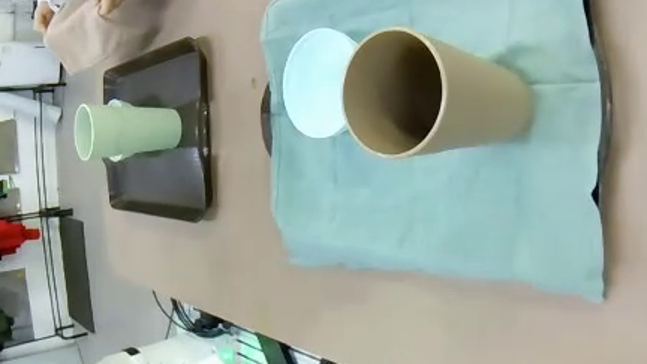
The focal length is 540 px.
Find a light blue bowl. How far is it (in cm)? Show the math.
Pixel: (318, 62)
Edges: (309, 137), (323, 28)
Size in pixels = sqrt((323 - 309)^2 + (137 - 28)^2) = 110 px
Real size ≈ 11.4 cm
Depth = focal length * real size / size in pixels = 540 * 11.4 / 110 = 56.0 cm
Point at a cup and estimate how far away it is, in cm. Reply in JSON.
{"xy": [421, 96], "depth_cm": 42.6}
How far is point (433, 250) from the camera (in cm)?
51.0
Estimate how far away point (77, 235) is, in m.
3.998
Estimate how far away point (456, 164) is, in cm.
48.7
